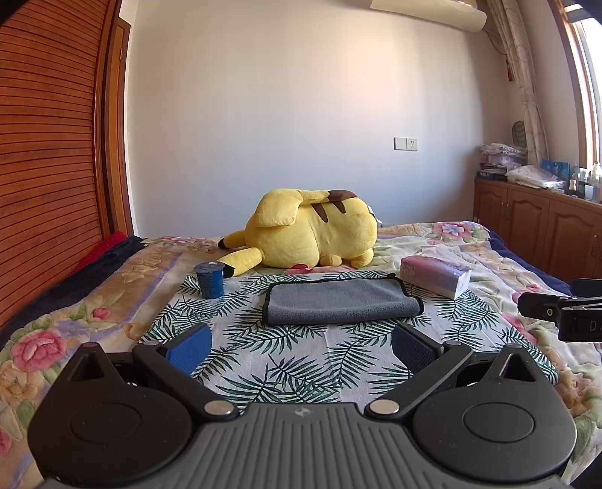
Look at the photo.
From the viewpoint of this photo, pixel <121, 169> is 1.50 m away.
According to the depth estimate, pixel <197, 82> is 1.44 m from the camera.
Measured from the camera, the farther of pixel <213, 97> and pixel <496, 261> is pixel <213, 97>.
